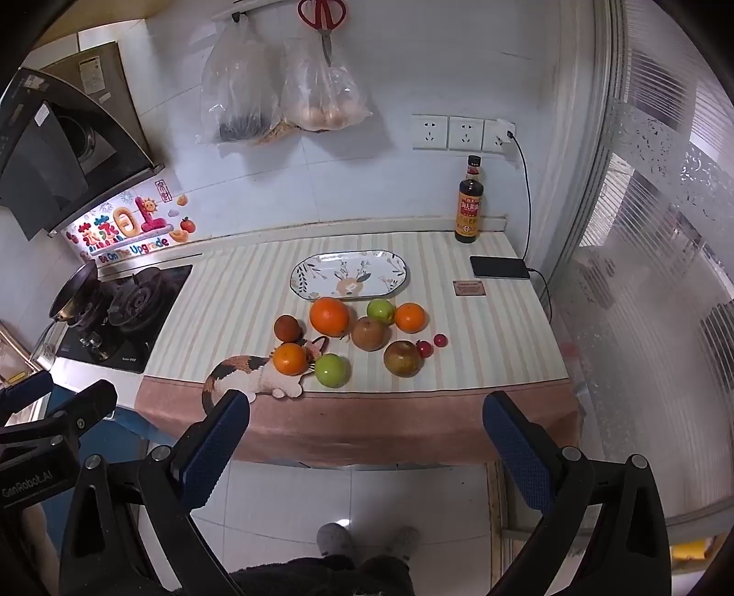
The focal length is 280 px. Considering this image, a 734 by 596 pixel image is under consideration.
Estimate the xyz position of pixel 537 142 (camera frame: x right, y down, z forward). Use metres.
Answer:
(0.443, -0.433, 0.529)

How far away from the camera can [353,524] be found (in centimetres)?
91.7

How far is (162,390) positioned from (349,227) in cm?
65.7

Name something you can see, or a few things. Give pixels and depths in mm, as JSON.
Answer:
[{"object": "big orange", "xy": [329, 316], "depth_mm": 544}]

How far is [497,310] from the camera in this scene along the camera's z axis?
0.582m

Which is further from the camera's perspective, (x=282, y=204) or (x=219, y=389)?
(x=282, y=204)

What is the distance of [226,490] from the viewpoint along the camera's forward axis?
1011 millimetres

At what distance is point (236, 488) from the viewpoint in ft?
3.354

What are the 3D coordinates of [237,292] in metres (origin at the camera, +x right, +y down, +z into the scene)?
(-0.334, -0.049, 0.693)

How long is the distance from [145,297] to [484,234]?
3.474 ft

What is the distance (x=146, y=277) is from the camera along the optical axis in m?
0.741

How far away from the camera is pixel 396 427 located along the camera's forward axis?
1.479 feet

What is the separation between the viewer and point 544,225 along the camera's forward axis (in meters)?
0.585

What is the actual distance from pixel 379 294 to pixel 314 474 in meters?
0.902

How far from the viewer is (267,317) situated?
2.065 feet

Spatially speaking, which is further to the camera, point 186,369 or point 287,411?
point 186,369

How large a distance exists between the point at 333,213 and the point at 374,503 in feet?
3.581
